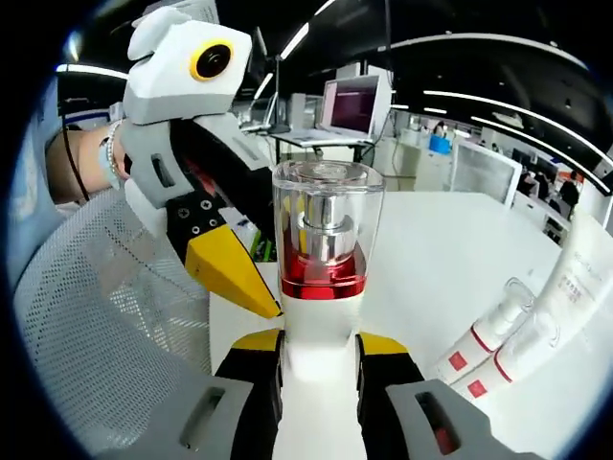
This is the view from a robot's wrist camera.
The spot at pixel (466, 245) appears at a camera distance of 344 mm.
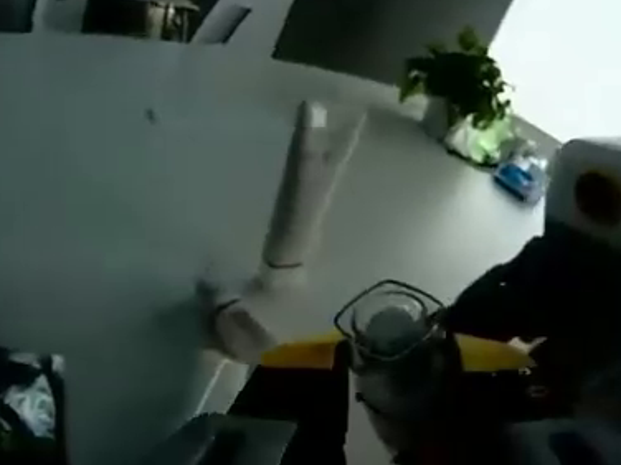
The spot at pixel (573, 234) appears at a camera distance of 130 mm.
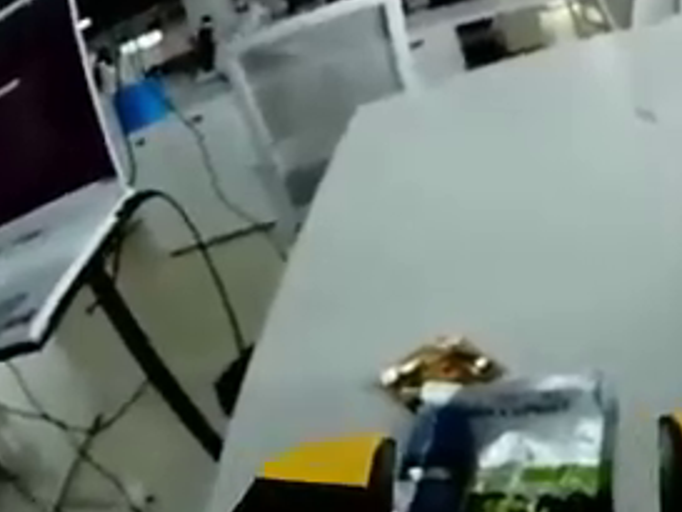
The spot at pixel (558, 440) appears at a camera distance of 245 mm.
